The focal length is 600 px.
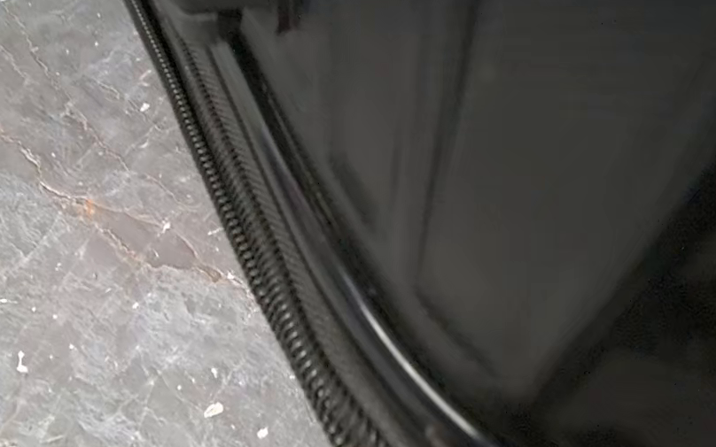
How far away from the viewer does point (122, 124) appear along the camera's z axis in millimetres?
284

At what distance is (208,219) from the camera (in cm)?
25.2

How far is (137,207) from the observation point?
0.257m

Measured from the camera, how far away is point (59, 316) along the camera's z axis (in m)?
0.229

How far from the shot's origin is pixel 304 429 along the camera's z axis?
203 mm

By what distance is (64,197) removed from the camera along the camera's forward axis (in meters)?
0.261

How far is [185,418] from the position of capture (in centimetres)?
20.6

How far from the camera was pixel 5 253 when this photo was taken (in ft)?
0.807

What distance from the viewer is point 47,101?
29.4 centimetres
